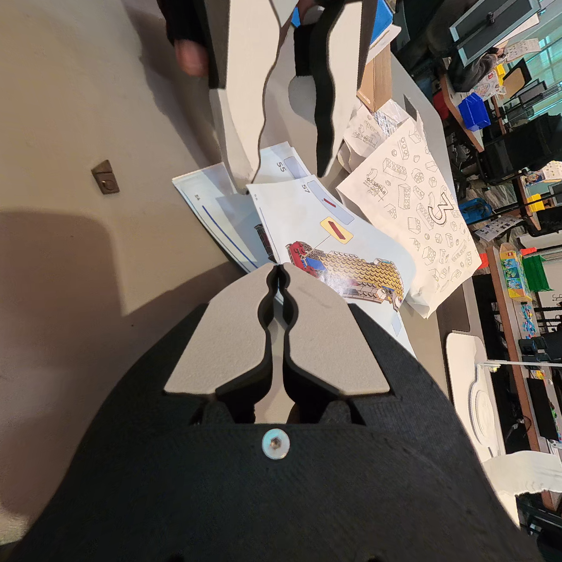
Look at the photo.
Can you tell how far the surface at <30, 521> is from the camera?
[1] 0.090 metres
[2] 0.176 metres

1

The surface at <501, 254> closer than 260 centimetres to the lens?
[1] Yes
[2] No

1

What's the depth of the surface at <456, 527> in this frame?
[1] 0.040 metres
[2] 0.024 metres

1

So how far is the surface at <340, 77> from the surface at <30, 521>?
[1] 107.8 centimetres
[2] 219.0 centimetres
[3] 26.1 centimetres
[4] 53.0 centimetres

3

